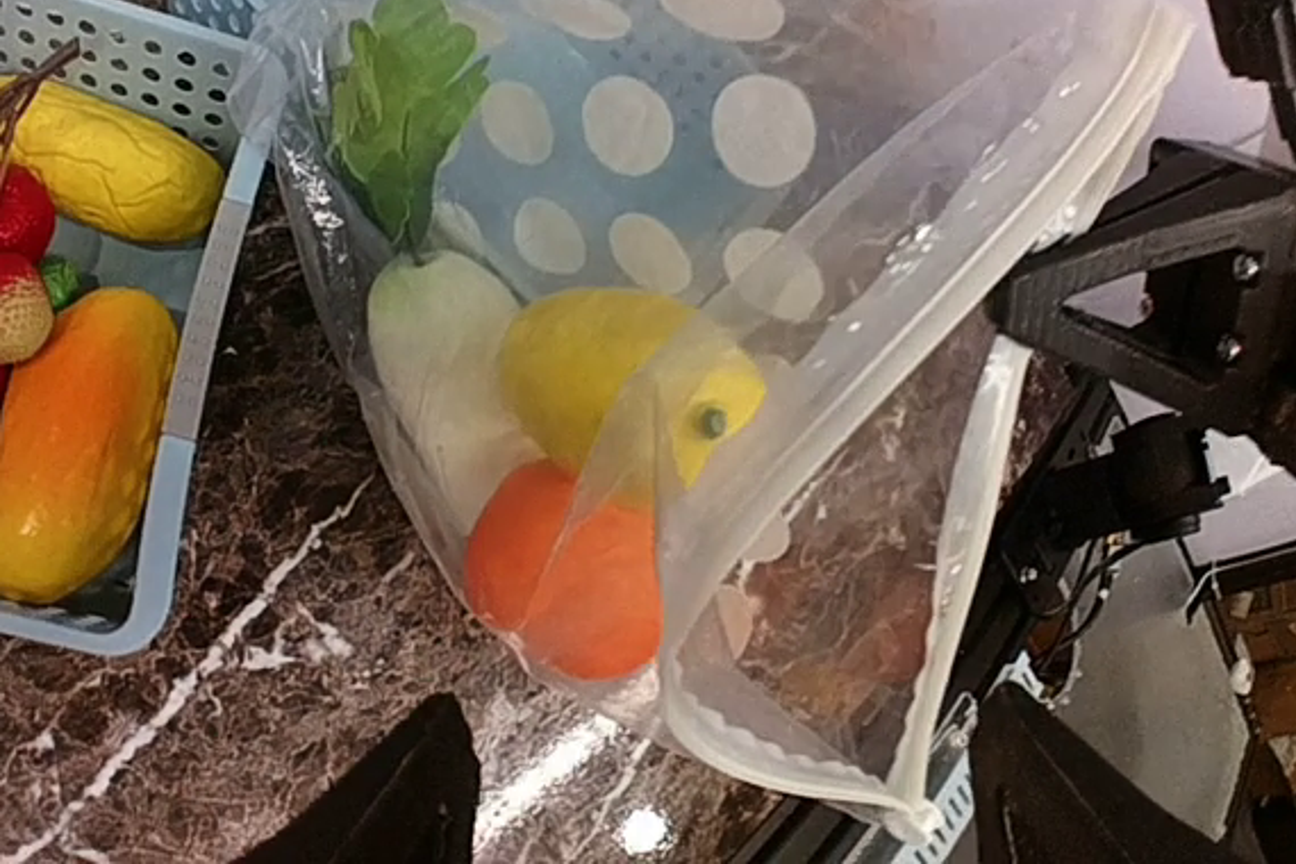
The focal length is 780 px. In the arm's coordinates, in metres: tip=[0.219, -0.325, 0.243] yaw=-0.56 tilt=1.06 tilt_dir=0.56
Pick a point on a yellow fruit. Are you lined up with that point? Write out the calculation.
Yellow fruit: pixel (119, 171)
Spot straight below the gripper: (362, 693)
Error right in the picture ≈ -0.136 m
Error up in the picture ≈ 0.162 m
Picture right, in the arm's axes = (cos(yaw), sin(yaw)) = (cos(-0.56), sin(-0.56)) = (0.847, -0.531)
Picture up, in the arm's axes = (-sin(yaw), cos(yaw)) = (0.531, 0.847)
Move = error right × picture right + error up × picture up = -0.136 × (0.847, -0.531) + 0.162 × (0.531, 0.847) = (-0.029, 0.209) m
Goal = tip + move = (0.219, -0.325) + (-0.029, 0.209) = (0.190, -0.116) m
Distance to move = √((-0.029)² + 0.209²) = 0.211 m
Lined up (within 0.02 m)? 0.211 ≥ 0.02, so no
